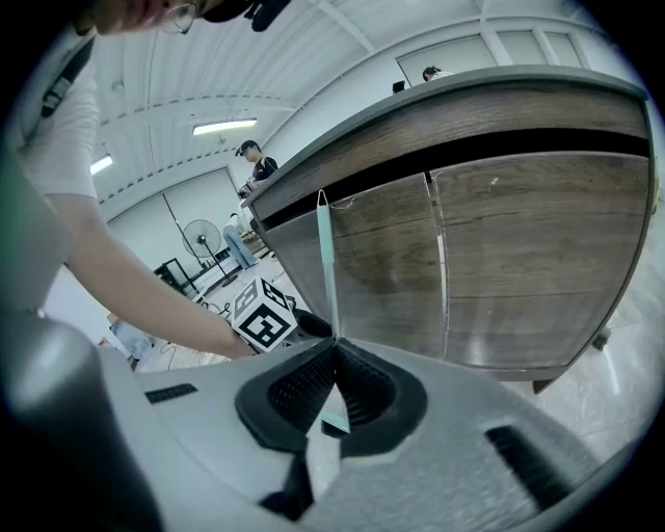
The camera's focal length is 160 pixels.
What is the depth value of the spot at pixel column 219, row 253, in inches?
135.8 in
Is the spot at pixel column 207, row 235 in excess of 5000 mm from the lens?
no
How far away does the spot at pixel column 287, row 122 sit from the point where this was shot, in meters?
2.931 m
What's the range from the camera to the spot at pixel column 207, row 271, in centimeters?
316.6 cm
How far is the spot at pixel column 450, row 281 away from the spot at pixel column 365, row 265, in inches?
6.0 in
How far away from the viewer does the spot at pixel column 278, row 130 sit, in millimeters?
3158 mm
